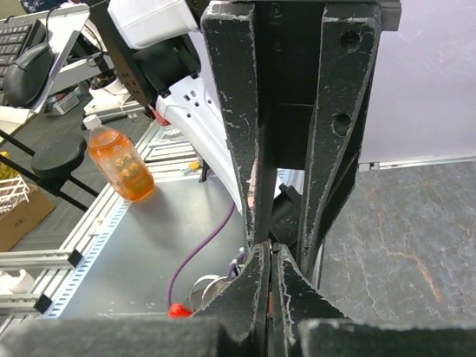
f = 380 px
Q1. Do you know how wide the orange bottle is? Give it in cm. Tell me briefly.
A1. Around 8.3cm across.

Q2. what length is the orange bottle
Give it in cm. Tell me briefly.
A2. Somewhere around 20.4cm.

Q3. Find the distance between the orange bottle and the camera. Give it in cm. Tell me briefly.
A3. Maybe 77.9cm.

